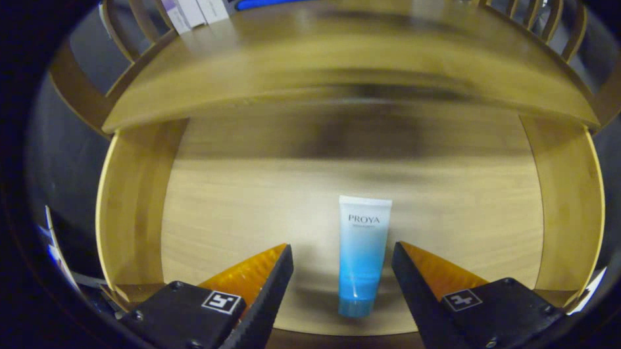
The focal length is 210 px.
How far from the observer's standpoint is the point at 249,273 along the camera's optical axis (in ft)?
0.35

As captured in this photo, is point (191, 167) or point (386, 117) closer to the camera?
point (386, 117)

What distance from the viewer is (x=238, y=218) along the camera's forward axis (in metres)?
0.19

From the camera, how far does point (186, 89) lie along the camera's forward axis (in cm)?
12.1

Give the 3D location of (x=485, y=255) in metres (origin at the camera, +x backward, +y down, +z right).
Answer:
(-0.129, 0.090, 0.154)

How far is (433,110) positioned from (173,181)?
12.77 inches

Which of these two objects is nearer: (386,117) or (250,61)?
(250,61)

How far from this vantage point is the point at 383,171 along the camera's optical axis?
181 millimetres

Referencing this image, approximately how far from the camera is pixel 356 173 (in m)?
0.19

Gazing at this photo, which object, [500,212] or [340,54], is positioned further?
[500,212]

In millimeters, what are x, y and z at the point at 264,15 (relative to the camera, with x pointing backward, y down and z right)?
(-158, -191, -60)

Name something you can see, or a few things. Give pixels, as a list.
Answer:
- open drawer [127,201]
- tube [362,257]

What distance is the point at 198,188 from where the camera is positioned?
0.708 feet

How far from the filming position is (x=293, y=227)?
0.18 meters

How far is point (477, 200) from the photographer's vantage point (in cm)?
15.0

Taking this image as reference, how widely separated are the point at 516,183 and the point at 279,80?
9.68 inches

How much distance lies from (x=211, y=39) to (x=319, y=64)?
0.15 m

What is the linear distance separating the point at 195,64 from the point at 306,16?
109 millimetres
